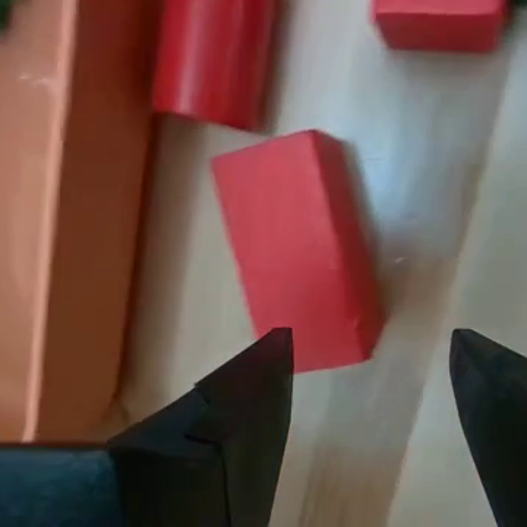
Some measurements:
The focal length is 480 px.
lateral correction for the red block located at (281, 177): left
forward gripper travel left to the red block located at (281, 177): 25 mm
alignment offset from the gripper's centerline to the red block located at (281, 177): 23 mm left, 36 mm up
